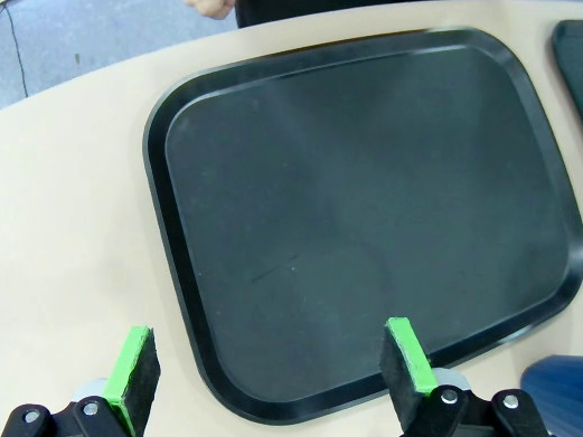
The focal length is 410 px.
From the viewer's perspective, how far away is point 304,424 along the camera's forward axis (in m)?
0.271

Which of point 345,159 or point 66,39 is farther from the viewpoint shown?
point 66,39

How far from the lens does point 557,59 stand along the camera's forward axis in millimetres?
340

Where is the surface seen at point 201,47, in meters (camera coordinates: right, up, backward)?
(-0.073, 0.142, -0.309)

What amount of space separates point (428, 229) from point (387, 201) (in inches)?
1.51

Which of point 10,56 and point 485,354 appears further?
point 10,56

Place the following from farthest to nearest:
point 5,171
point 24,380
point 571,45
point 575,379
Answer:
point 571,45 → point 5,171 → point 24,380 → point 575,379

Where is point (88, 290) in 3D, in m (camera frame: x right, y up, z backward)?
(-0.148, -0.053, -0.269)

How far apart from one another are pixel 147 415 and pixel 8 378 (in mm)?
233

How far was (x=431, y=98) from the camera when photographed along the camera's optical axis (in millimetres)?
317

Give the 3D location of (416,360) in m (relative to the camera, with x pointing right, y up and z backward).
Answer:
(0.038, -0.042, -0.112)

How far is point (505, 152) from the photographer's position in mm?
317

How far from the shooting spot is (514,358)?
0.293 meters

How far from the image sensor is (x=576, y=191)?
32.4 centimetres

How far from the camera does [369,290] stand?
287 millimetres

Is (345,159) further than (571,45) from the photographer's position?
No

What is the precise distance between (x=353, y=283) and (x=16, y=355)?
26.9 cm

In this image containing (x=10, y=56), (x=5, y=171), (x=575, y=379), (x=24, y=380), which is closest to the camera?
(x=575, y=379)

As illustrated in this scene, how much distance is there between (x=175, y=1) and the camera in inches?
48.74

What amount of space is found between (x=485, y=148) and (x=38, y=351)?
15.65 inches

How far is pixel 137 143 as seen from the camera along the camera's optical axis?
290 mm

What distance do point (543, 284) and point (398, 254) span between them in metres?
0.143

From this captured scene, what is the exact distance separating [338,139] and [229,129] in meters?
0.082
